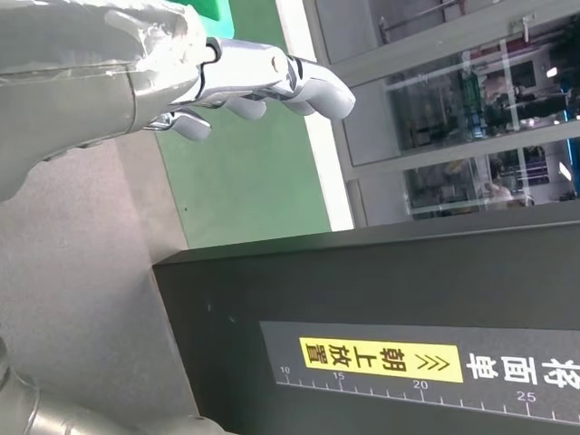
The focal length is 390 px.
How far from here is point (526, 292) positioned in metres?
0.179

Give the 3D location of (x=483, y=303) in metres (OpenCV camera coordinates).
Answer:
(0.089, 0.040, 0.189)

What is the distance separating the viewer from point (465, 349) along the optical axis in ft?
0.649

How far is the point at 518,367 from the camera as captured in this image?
189 mm

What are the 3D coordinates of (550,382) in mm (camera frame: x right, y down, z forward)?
(115, 74, 184)

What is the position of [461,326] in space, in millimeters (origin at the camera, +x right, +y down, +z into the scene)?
(82, 53, 196)

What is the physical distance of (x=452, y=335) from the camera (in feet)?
0.653

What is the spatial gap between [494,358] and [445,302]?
0.033m

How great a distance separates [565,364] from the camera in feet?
0.589

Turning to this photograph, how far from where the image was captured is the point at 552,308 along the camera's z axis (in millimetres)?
176

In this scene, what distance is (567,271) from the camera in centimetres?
17.1

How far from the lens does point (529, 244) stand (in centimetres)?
17.4

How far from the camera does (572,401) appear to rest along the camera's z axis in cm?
18.2
